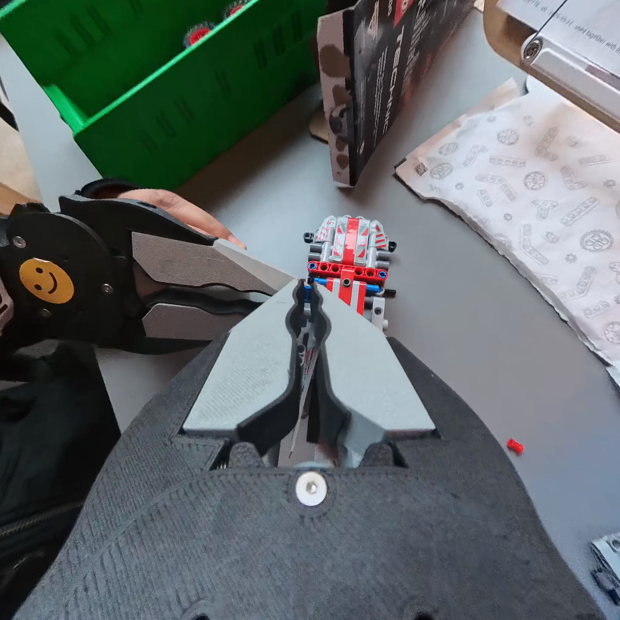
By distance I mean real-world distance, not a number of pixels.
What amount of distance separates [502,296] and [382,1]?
0.232 m

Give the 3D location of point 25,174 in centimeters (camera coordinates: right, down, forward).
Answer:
(-146.8, -69.8, 134.0)

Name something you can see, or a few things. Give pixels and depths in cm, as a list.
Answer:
- green bin (161, 94): 22.3 cm

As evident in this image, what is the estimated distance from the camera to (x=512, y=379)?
0.704 feet

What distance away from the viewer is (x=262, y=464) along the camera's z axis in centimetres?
6.0

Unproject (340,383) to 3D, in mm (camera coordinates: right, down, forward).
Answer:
(9, 22, 76)

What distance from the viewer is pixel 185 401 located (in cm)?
7.1

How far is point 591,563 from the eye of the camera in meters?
0.180

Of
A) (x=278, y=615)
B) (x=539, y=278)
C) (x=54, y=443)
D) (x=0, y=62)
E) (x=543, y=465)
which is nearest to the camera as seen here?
(x=278, y=615)

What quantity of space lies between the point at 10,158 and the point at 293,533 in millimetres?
2245

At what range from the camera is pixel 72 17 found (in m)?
0.286

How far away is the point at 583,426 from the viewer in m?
0.200

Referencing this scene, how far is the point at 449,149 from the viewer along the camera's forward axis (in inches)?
10.42

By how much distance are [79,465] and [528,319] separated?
44.4cm

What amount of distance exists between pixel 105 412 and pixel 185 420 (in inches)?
12.39

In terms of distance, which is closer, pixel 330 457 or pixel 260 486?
pixel 260 486

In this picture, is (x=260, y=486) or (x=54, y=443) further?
(x=54, y=443)

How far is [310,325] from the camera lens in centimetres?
15.5
